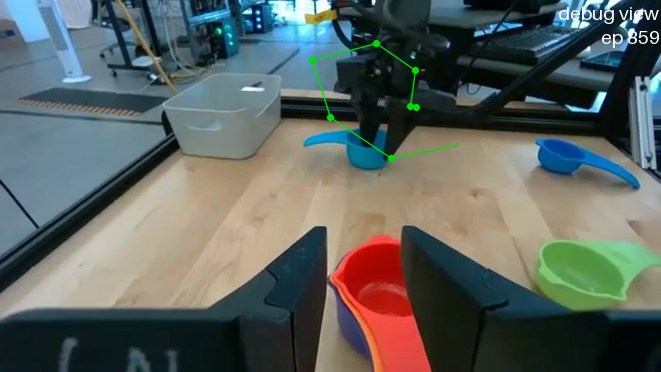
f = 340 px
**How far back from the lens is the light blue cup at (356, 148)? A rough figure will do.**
19 in

